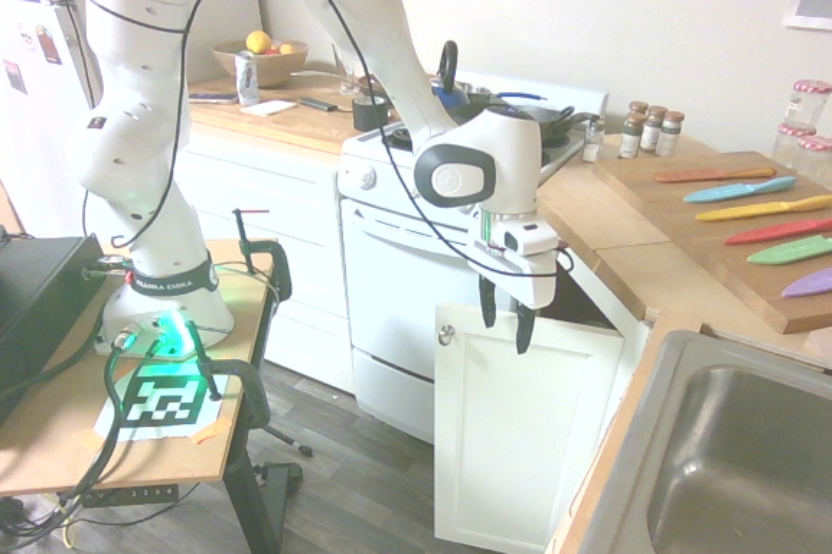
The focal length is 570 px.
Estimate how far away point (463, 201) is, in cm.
76.3
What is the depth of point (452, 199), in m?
0.76
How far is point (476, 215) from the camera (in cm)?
91.5
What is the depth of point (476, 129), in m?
0.74
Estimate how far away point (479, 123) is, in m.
0.74
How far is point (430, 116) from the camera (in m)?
0.82
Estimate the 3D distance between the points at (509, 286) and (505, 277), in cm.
1.6
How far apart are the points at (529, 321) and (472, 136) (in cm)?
28.2
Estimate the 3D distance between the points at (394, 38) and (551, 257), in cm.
34.1
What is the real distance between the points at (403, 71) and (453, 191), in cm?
18.6
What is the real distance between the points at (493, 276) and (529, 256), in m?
0.11
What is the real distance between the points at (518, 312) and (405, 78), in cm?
36.6
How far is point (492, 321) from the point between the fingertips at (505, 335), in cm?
4.0
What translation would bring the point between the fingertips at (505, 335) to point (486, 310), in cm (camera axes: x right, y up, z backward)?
-3.0, 4.1, -1.5
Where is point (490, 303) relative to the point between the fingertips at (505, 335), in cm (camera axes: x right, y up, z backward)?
-2.3, 5.3, -0.6
